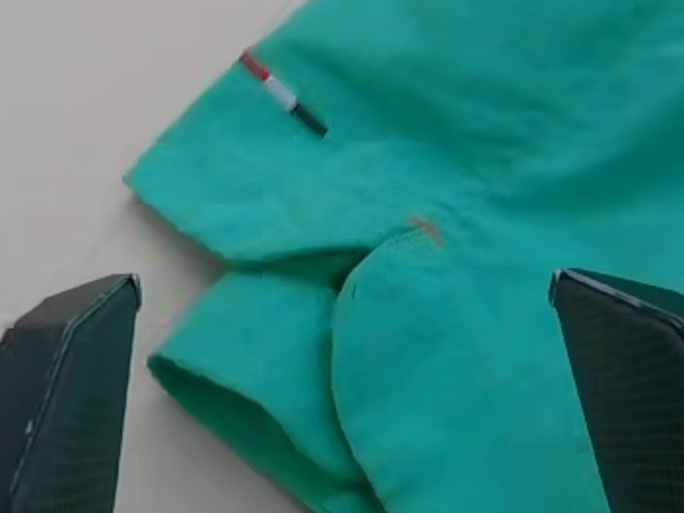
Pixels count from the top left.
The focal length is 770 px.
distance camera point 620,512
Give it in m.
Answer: Approx. 0.087m
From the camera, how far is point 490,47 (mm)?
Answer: Approx. 192mm
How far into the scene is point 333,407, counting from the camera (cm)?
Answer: Approx. 15.3cm
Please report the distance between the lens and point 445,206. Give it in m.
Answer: Approx. 0.177m
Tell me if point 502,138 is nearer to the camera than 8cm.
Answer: No
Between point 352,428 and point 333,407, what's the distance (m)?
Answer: Approx. 0.007m
